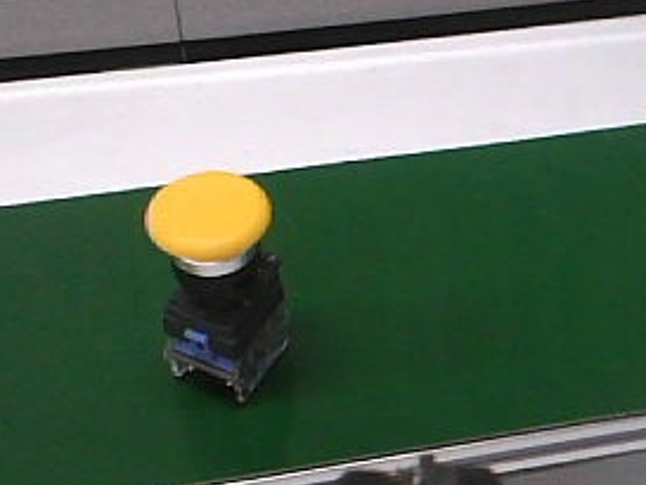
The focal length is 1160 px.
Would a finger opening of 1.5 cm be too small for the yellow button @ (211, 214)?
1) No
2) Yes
2
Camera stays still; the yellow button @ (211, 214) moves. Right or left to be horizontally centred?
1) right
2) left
1
